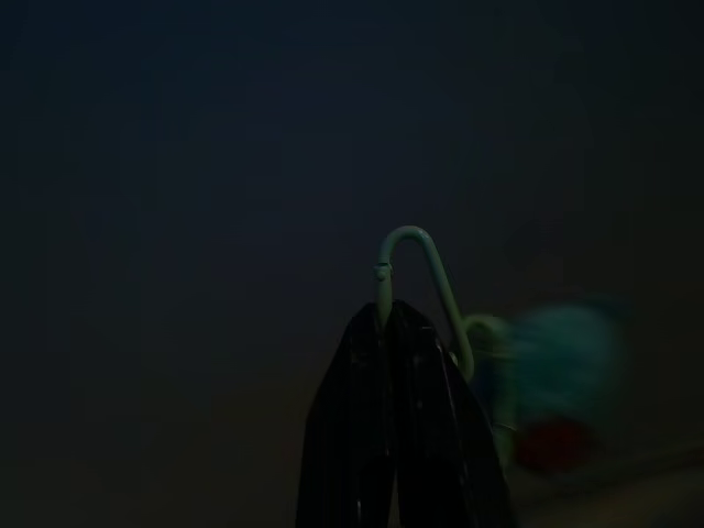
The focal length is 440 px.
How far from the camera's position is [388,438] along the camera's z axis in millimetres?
70

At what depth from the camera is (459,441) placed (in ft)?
0.232

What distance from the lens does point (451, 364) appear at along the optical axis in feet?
0.272

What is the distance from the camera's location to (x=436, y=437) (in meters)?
0.071

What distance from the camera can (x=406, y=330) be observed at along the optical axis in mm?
90

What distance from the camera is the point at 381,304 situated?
0.104 metres

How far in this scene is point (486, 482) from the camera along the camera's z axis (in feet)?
0.215

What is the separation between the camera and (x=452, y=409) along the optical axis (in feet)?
0.246
